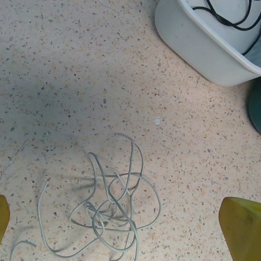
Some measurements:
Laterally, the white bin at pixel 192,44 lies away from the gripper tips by 0.084 metres right.
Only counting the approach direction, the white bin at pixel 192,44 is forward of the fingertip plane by 0.178 metres.
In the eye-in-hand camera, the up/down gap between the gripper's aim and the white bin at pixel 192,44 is 0.053 metres up.
